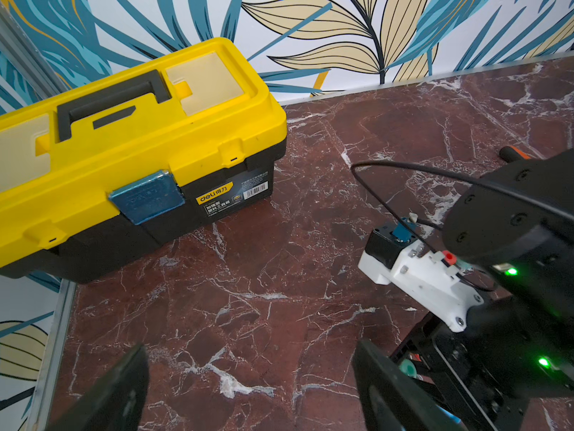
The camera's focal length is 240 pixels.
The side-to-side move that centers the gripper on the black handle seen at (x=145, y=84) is 13.0 cm left.
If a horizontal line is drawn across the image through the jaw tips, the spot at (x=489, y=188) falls above it.
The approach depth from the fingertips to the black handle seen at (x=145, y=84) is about 26.8 cm.
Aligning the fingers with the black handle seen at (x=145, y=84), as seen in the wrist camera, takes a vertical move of 8.8 cm up.
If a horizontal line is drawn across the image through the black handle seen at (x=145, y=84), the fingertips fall below it.
